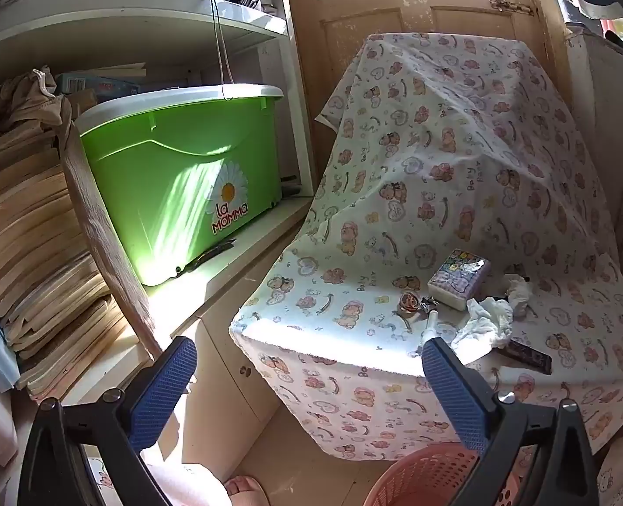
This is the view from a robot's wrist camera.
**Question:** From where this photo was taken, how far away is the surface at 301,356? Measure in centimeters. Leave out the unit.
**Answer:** 26.3

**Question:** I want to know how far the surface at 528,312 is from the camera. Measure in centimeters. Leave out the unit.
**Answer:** 24.1

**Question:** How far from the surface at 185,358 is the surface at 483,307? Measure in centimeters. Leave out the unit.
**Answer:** 27.0

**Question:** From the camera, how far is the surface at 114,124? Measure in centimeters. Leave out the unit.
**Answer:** 23.2

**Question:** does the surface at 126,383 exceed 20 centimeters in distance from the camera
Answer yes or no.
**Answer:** yes

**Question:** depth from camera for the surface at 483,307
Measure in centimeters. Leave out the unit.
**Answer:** 23.3

